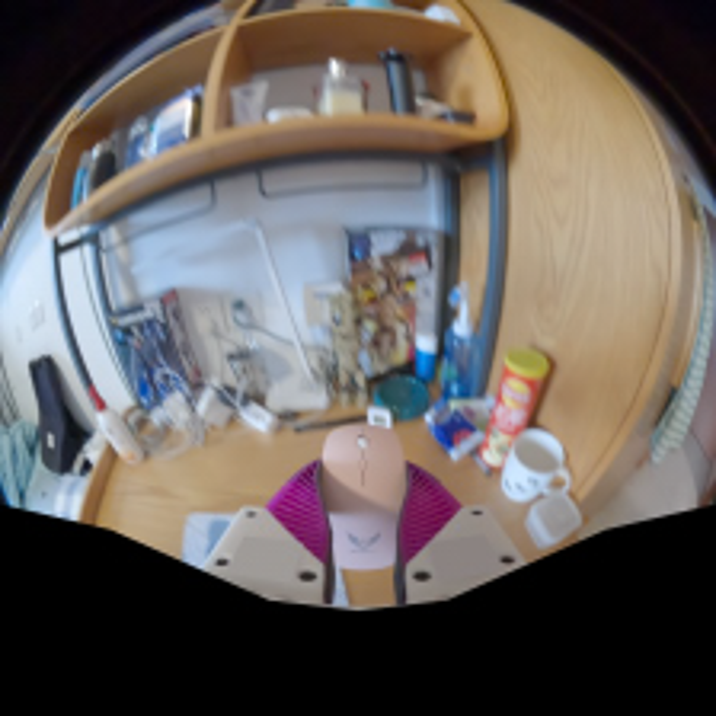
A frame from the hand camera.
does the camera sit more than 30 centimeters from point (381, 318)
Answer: Yes.
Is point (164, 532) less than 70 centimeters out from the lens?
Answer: Yes.
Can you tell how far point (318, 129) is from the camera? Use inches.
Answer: 10.3 inches from the camera.
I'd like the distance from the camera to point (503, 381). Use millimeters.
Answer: Roughly 374 millimeters.
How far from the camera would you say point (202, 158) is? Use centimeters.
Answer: It's about 26.5 centimeters away.
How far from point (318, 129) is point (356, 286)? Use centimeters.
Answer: Roughly 34.3 centimeters in a straight line.
